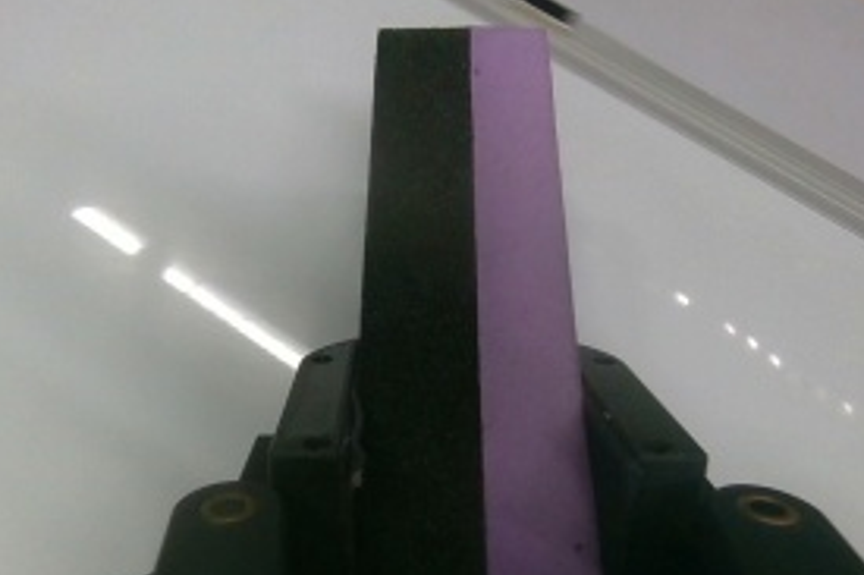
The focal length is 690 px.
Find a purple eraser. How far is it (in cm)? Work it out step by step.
Position in the image: (545, 570)
Endpoints: (483, 387), (580, 382)
Apparent span = √((580 - 483)² + (387 - 382)²) = 97 px
True span ≈ 1.0 cm
Distance from the camera = focal length · true span / apparent span = 690 · 1.0 / 97 = 7.1 cm
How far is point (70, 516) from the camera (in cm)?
11.8
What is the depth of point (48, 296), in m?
0.134
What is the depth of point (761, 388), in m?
0.152
